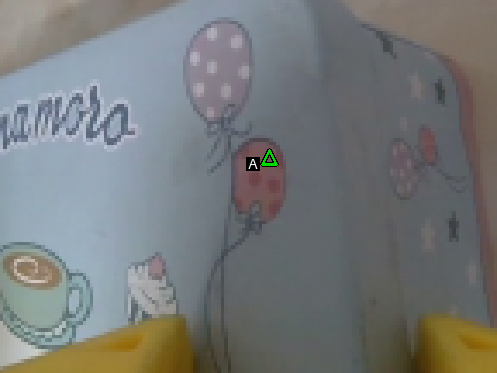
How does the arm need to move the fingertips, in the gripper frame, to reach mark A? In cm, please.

Left 0.5 centimeters, up 3.3 centimeters, forward 0.6 centimeters.

